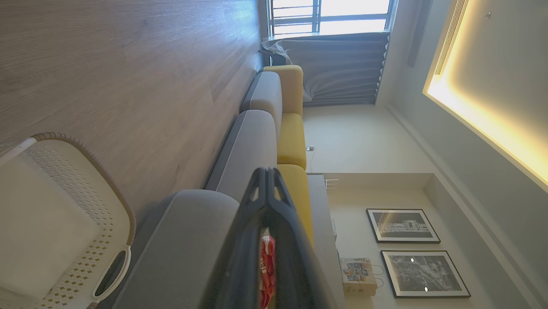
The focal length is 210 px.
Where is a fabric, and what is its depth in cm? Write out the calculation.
Pixel: (339, 60)
Edges: (325, 36), (328, 104)
Apparent size = √((328 - 325)² + (104 - 36)²) = 68 px
Physical size ≈ 123.7 cm
Depth = focal length · physical size / apparent size = 210 · 123.7 / 68 = 382.0 cm
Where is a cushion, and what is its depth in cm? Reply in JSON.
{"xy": [293, 174], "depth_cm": 200.1}
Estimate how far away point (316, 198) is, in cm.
215.4
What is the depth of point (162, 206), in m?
0.648
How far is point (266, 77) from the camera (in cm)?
259.8
